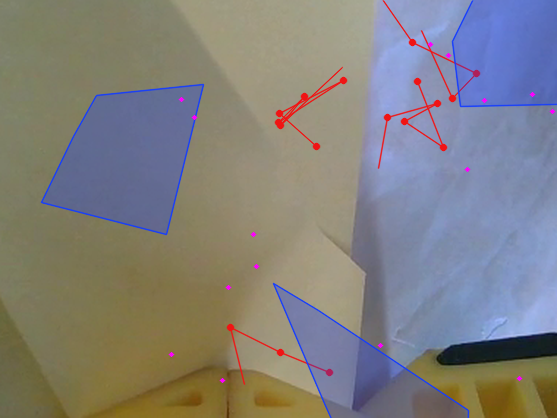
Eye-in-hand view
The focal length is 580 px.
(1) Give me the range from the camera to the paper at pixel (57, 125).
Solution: 0.061 m from the camera.
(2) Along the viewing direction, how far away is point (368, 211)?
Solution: Around 0.111 m.
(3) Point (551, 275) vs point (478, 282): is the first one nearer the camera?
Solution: no
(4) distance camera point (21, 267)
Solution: Around 0.063 m.
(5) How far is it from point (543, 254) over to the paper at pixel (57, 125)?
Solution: About 0.171 m apart.
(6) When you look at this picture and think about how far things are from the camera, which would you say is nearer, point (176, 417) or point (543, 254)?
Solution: Point (176, 417).
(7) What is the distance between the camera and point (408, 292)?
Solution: It's 0.133 m away.
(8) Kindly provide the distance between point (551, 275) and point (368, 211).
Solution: Around 0.122 m.
